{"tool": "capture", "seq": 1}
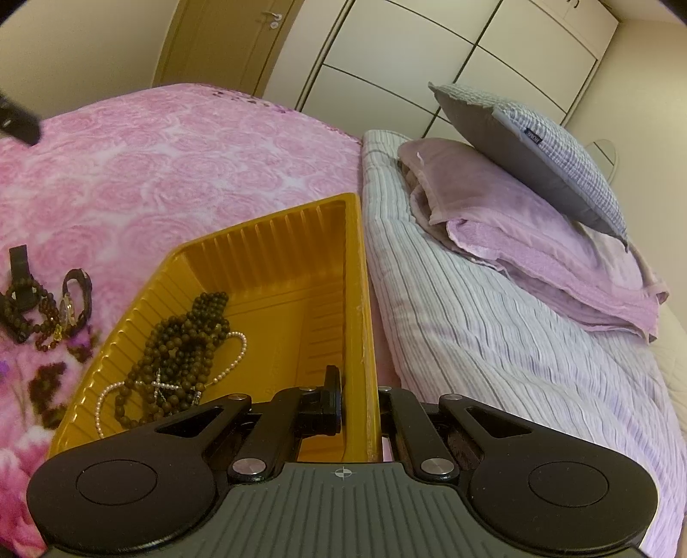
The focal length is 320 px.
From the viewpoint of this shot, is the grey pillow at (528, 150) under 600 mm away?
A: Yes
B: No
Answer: A
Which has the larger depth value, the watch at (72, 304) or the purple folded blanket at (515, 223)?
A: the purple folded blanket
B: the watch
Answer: A
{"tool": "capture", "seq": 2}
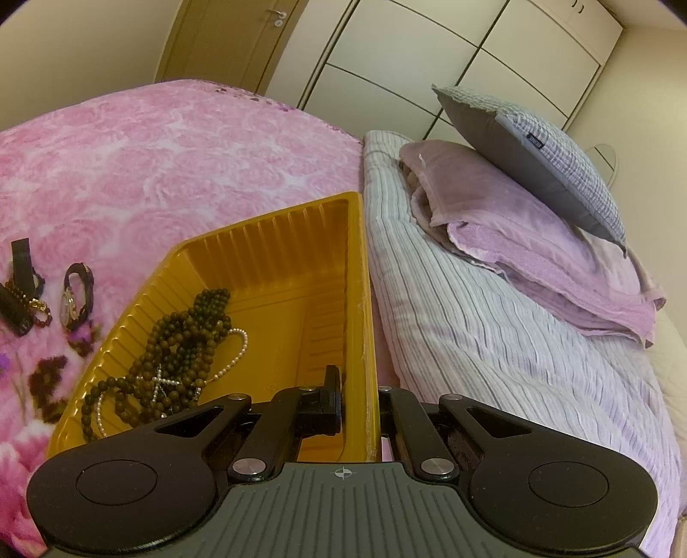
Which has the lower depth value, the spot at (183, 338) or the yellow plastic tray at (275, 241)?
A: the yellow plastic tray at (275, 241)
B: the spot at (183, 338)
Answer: B
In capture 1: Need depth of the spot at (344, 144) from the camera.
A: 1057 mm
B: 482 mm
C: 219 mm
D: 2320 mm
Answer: A
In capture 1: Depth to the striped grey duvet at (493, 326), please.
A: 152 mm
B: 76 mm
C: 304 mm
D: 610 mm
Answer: C
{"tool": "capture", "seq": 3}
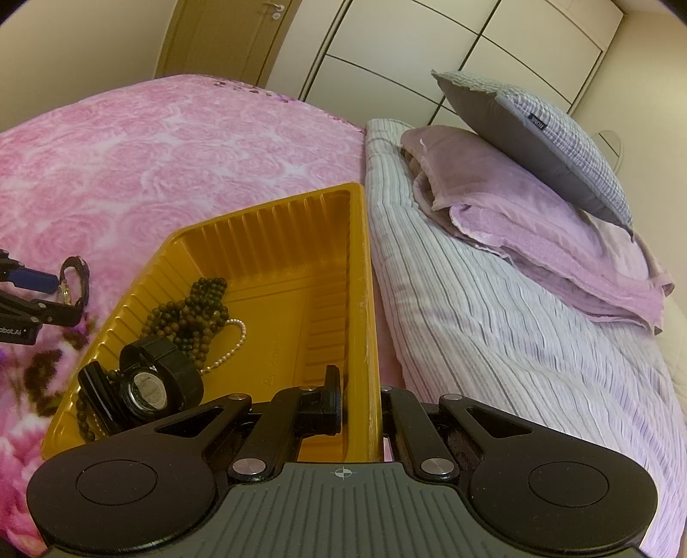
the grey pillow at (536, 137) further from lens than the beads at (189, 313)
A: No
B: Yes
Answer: B
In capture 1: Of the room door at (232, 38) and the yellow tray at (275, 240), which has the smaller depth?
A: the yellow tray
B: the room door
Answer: A
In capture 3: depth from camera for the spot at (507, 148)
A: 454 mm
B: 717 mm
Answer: A
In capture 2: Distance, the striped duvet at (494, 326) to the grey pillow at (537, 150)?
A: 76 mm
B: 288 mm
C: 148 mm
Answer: B
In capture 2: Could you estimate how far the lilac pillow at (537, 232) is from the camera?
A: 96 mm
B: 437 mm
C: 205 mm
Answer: B
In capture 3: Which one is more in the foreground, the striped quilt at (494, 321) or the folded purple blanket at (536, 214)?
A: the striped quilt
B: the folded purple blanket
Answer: A
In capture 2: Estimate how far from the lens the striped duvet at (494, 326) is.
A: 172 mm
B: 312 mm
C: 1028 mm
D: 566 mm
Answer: B
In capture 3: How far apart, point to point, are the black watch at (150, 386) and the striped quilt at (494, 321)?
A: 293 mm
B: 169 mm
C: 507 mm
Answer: A
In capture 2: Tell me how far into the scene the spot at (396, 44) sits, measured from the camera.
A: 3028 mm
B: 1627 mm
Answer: B
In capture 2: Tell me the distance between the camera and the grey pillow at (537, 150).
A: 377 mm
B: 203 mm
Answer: A
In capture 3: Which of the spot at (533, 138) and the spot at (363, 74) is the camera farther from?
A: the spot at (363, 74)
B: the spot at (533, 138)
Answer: A
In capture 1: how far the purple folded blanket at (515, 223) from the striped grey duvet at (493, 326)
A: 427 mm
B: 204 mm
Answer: B
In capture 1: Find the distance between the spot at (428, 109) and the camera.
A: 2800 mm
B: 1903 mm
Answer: B
